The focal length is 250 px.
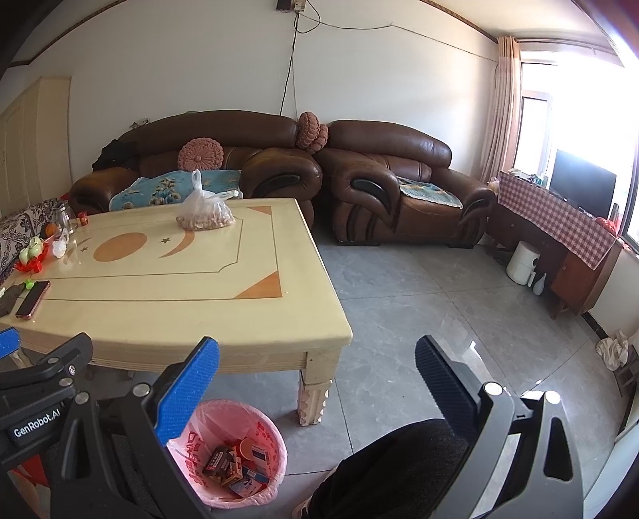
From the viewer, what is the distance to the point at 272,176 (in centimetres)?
134.0

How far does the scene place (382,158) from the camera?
1.92 metres

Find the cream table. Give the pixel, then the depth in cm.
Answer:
(160, 311), 41.4 cm

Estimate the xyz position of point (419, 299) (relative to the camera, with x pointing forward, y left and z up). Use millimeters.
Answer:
(1282, -579, -169)

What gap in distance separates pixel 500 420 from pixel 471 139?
10.602 feet

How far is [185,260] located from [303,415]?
1.780 feet

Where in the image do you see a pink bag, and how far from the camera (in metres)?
(228, 455), 0.476 metres

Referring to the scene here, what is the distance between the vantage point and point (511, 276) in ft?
5.12

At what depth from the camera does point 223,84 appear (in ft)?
5.22

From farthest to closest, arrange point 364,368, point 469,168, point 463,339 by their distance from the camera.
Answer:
point 469,168
point 463,339
point 364,368

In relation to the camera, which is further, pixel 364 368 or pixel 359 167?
pixel 359 167

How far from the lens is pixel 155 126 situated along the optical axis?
1492mm

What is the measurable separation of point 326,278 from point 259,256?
18.6 cm

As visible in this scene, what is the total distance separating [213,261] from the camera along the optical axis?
58.2 centimetres

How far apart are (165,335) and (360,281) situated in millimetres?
1139

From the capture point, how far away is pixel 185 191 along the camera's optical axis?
4.226 feet

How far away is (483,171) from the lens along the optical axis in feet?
7.61

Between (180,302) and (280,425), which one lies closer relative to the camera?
(180,302)

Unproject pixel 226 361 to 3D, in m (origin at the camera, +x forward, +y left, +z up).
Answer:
(0.407, 0.164, -0.168)
